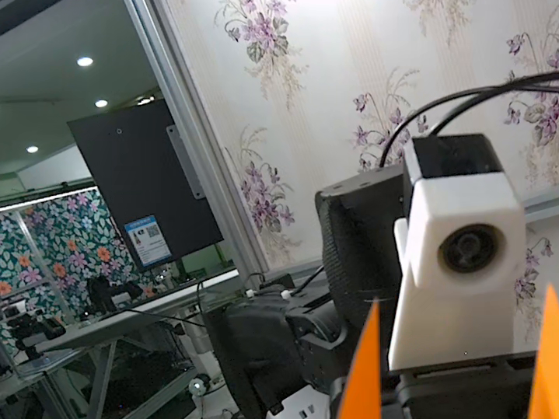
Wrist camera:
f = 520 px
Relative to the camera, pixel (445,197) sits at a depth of 6.3 inches.
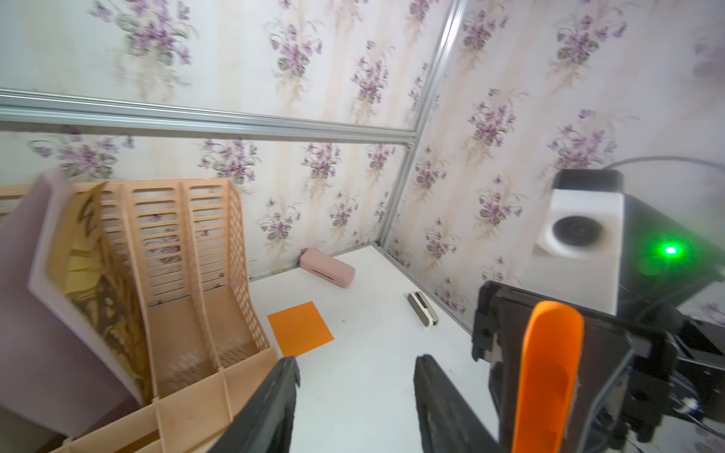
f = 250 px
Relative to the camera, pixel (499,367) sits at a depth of 6.6 inches.
